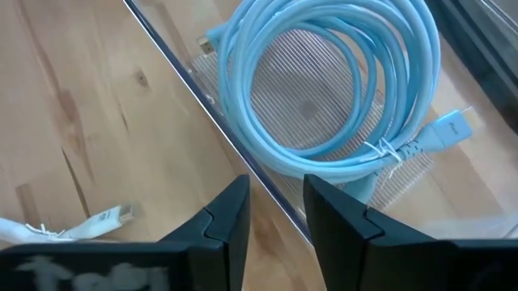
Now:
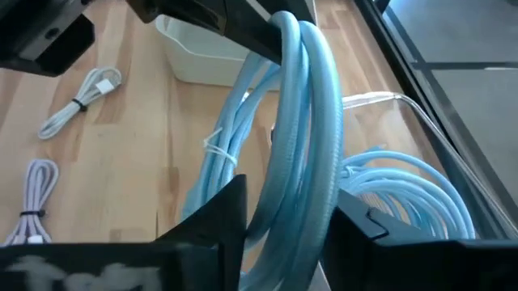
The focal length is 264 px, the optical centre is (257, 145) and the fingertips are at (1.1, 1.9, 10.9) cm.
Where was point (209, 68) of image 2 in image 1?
out of view
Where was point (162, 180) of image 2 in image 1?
[54, 109]
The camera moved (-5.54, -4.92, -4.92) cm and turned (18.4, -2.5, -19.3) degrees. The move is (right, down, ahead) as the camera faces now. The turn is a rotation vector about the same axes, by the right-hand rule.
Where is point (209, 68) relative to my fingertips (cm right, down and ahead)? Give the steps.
In image 1: out of view, so can't triangulate
Depth ≈ 33.4 cm
Right of the camera = (x - centre x) × depth / focal length = (209 - 257) × 33.4 / 264 = -6.1 cm
Down from the camera = (y - centre y) × depth / focal length = (68 - 145) × 33.4 / 264 = -9.7 cm
Offset = (right, down, depth) - fingertips = (-6.1, -9.7, 33.4) - (1.1, 1.9, 10.9) = (-7.2, -11.6, 22.5) cm
Between the fingers? no
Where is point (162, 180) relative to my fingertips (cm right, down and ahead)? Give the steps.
In image 1: (54, 109)
Lens distortion: small
With the camera's turn undone = (54, 109) rotated by (-18.4, 2.5, 19.3) degrees = (85, 133)
Parallax in x = 85 - 162 = -77 px
Pixels from centre = 85 - 257 = -172 px
Depth = (focal length × move right - pixels from centre × move ahead) / parallax = (264 × (-5.54) - (-172) × (-4.92)) / (-77) = (-1462.56 - 846.24) / (-77) = -2308.8 / (-77) = 30.0 cm
Right of the camera ≈ -10.9 cm
Down from the camera ≈ 4.1 cm
Offset = (right, down, depth) - fingertips = (-10.9, 4.1, 30.0) - (1.1, 1.9, 10.9) = (-12.0, 2.2, 19.1) cm
Between the fingers? no
